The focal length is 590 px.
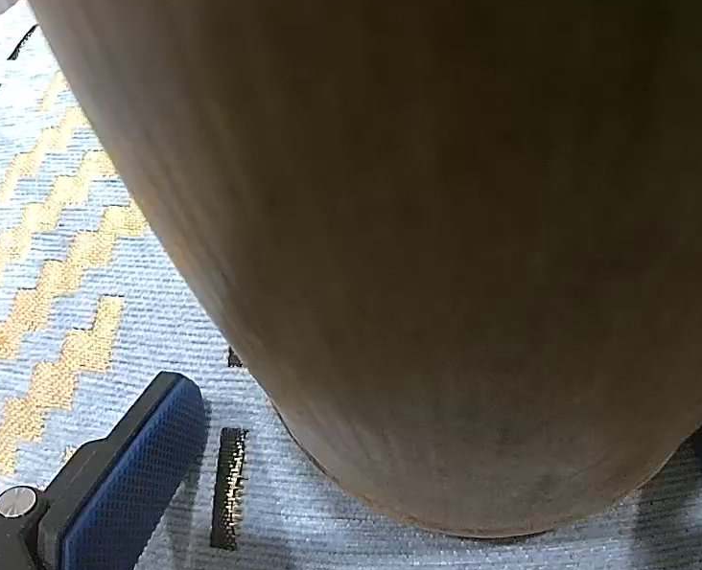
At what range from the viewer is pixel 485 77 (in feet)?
0.128

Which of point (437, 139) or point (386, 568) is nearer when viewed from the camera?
point (437, 139)

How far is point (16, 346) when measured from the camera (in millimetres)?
171

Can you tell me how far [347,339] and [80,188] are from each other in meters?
0.170

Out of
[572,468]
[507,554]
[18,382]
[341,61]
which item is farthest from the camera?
[18,382]

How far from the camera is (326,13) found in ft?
0.127

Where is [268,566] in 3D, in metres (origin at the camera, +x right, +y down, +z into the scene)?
(-0.023, 0.071, 0.135)

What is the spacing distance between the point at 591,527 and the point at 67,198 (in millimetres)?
199

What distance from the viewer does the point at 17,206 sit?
7.90 inches

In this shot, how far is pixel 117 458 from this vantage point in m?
0.114

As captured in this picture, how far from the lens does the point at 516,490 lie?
0.101 meters

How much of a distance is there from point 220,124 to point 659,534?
5.29 inches

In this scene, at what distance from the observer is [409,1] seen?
0.036 m

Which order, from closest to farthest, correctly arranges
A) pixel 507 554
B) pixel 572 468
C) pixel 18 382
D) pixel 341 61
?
pixel 341 61 → pixel 572 468 → pixel 507 554 → pixel 18 382

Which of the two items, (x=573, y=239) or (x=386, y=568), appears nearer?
(x=573, y=239)

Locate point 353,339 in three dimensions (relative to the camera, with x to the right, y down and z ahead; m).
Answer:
(0.000, 0.007, 0.071)

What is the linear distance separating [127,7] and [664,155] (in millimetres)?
47

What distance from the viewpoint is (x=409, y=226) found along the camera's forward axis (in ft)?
0.174

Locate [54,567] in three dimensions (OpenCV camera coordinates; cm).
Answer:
(-5.5, 5.3, 8.8)

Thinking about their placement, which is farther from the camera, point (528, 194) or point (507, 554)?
point (507, 554)

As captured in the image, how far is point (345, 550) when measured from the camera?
5.34 inches

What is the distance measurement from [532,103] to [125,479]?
0.112m

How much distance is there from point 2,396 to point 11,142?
0.382 feet
